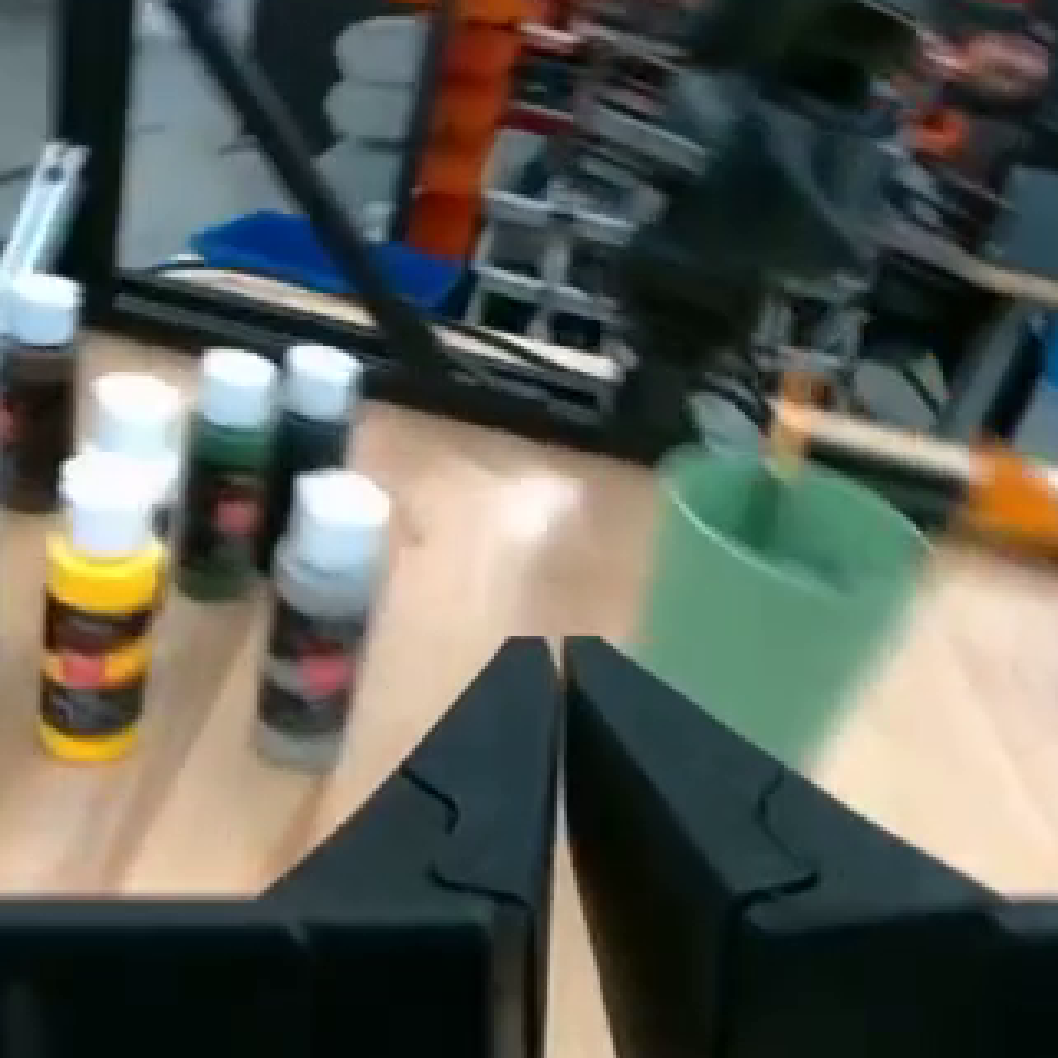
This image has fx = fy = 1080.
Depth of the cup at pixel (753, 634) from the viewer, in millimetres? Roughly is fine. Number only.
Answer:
316
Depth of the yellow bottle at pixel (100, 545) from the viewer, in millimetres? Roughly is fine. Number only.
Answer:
313
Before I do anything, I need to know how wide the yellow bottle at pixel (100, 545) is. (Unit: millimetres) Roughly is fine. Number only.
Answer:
31
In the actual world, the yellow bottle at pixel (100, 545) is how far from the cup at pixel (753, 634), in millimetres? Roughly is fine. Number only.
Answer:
193
